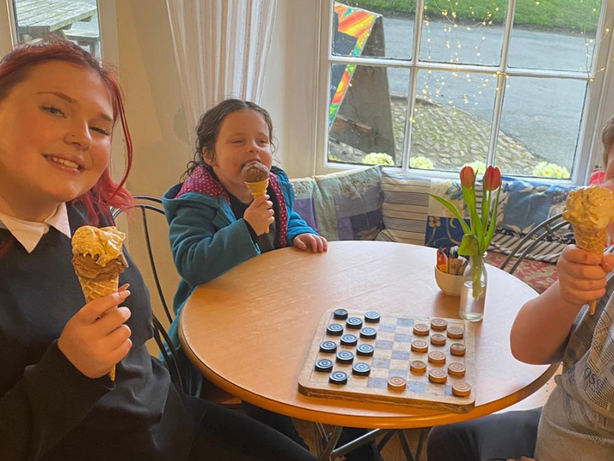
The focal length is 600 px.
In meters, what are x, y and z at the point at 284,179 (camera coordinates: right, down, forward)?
(-0.09, -0.20, 2.39)

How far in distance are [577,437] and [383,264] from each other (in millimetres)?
975

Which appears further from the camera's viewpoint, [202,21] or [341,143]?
[341,143]

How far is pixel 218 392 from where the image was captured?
210 cm

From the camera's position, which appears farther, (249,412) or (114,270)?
(249,412)

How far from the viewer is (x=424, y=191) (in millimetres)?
3019

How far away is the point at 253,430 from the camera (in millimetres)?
1554

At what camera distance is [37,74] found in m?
1.17

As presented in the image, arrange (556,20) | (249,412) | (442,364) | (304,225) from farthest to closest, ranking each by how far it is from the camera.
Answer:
(556,20)
(304,225)
(249,412)
(442,364)

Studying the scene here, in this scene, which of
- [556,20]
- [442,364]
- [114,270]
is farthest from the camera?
[556,20]

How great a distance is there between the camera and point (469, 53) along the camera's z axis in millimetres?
3050

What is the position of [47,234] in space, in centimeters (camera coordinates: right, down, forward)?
(-51, 1, 123)

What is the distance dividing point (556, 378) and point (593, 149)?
2108 millimetres

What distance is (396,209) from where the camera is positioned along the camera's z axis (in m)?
3.15

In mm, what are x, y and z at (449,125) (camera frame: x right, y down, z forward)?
(780, -571, 3217)

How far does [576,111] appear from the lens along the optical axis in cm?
307

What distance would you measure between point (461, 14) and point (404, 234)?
1.16m

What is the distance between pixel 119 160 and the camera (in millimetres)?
2877

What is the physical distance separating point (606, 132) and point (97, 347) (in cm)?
104

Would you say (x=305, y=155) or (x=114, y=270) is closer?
(x=114, y=270)

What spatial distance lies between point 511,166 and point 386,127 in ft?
2.39

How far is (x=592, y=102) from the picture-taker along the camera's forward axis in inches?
119

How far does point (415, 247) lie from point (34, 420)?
1500 millimetres
